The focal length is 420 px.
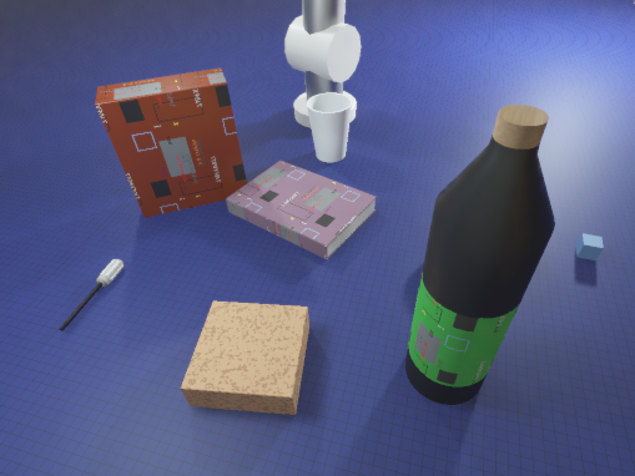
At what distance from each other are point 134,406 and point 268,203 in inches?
13.78

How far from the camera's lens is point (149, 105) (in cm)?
59.9

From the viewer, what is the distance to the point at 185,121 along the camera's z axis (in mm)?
629

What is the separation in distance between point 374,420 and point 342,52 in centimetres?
67.6

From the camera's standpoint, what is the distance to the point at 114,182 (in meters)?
0.795

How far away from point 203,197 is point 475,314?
519mm

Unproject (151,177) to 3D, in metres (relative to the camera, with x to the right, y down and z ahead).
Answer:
(-0.262, -0.095, 0.668)

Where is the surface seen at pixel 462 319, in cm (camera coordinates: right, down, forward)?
(12.2, 6.9, 34.6)

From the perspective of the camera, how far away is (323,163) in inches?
31.88

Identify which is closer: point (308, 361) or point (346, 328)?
point (308, 361)

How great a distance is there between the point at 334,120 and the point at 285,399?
1.631ft

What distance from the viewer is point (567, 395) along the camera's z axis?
444 mm

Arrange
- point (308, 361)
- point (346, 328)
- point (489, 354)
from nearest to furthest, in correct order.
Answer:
point (489, 354)
point (308, 361)
point (346, 328)

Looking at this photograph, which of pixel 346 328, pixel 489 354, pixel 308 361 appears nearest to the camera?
pixel 489 354

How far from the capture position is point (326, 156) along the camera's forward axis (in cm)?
80.3

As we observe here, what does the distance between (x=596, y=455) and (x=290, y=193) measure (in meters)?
0.524

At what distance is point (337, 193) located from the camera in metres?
0.690

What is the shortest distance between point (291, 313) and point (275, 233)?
19.7cm

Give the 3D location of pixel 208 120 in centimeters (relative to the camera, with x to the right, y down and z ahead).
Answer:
(-16.3, -17.7, 63.9)

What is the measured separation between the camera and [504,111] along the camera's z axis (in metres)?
0.271

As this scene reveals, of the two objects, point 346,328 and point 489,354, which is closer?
point 489,354

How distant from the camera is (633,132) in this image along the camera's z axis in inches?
33.20
